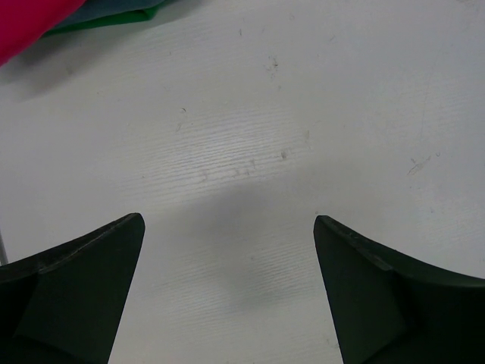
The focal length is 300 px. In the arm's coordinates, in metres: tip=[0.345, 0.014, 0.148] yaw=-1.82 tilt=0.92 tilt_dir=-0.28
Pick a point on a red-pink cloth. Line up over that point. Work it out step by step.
Red-pink cloth: at (26, 19)
Going straight down, the gripper lands at: (228, 210)
Offset right in the image ≈ -0.138 m
Offset up in the image ≈ 0.133 m
Image right, in the arm's axes = (cos(yaw), sin(yaw)) = (cos(-1.82), sin(-1.82)) = (-0.247, -0.969)
Image up, in the arm's axes = (-sin(yaw), cos(yaw)) = (0.969, -0.247)
Move = offset right × image right + offset up × image up = -0.138 × (-0.247, -0.969) + 0.133 × (0.969, -0.247) = (0.163, 0.101) m
New position = tip + move = (0.345, 0.014) + (0.163, 0.101) = (0.508, 0.115) m
Distance to move = √(0.163² + 0.101²) = 0.192 m
Lined up before moving (within 0.02 m)? 0.192 ≥ 0.02, so no
